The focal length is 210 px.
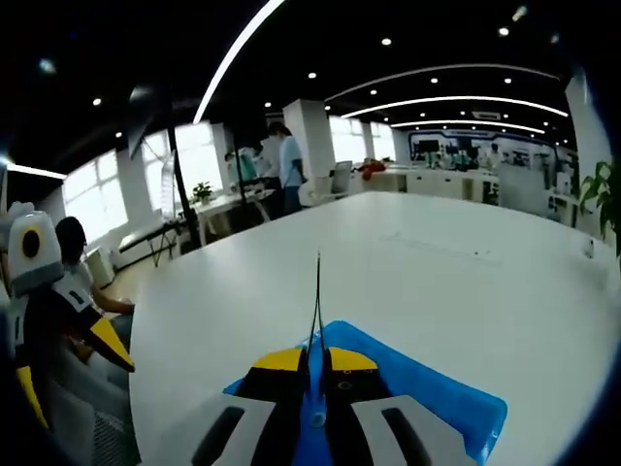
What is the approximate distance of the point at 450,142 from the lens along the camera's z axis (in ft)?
12.54

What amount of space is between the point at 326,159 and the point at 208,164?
2401 mm

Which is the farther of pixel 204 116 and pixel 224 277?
pixel 204 116

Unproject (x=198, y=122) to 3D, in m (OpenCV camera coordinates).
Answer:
(-2.353, -2.564, 3.133)

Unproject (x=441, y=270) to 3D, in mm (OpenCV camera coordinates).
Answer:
(217, 38, 299)

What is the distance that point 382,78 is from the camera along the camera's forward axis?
255.8cm

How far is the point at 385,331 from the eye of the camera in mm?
213

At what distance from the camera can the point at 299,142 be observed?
3.56 m

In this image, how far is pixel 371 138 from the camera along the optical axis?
498.9 cm

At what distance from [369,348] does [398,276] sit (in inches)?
7.66

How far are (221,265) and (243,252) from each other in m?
0.07

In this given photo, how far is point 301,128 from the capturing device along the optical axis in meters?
3.38

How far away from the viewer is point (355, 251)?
419 mm

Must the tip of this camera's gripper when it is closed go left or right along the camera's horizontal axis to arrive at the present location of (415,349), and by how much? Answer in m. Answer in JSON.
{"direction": "right", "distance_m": 0.104}

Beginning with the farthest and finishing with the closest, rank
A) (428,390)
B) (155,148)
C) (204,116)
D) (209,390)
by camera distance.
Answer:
1. (204,116)
2. (155,148)
3. (209,390)
4. (428,390)

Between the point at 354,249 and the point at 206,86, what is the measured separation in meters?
3.56

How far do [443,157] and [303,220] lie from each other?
16.365 feet

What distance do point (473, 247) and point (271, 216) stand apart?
210.7 cm

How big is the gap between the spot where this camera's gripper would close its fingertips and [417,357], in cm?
12.2

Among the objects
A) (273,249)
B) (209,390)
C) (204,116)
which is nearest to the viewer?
(209,390)

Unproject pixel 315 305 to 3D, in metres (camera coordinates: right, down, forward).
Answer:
(0.004, 0.080, 0.279)

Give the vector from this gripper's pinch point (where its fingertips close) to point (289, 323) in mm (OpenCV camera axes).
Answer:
(-35, 36, 126)

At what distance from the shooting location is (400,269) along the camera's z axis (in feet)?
1.08

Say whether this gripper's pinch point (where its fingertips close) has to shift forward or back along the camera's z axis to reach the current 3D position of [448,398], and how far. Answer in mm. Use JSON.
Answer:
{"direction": "back", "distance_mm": 37}

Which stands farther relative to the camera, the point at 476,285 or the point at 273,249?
the point at 273,249

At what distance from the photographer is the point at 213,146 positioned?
11.432 feet

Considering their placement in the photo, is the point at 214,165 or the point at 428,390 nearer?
the point at 428,390
